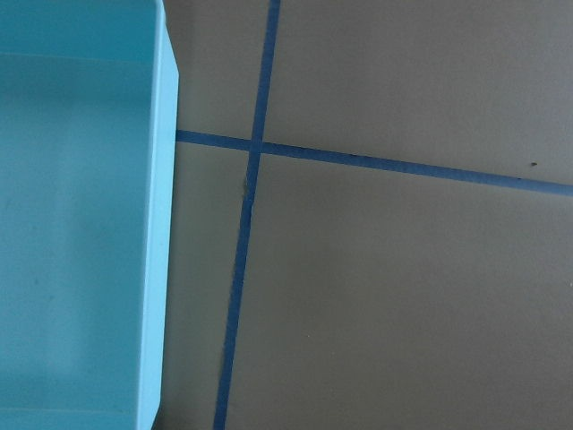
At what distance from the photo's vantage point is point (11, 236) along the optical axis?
0.35m

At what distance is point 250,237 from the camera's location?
0.37 metres

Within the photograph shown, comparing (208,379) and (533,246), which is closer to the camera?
(208,379)

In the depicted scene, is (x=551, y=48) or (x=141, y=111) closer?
(x=141, y=111)

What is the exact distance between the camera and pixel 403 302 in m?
0.38

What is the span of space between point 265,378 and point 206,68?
0.28 meters

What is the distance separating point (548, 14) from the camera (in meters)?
0.40

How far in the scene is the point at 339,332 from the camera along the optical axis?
1.223ft

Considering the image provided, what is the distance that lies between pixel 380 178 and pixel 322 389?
0.20 m

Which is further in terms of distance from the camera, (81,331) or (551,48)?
(551,48)

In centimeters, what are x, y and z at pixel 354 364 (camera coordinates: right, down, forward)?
(6.0, 13.5, 37.2)

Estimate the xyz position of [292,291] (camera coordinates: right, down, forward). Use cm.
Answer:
(0.4, 7.0, 37.2)

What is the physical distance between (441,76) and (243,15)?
0.19m

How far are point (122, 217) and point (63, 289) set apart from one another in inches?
3.12

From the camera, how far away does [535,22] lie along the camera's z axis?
1.309 ft

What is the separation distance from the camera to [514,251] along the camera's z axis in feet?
1.27

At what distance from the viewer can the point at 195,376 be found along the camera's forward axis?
36.2 centimetres

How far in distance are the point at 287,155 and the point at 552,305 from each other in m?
0.28

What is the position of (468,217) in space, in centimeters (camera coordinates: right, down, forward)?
(16.9, 0.3, 38.6)

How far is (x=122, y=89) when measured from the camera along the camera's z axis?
36.8 cm

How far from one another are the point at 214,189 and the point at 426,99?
0.21 m
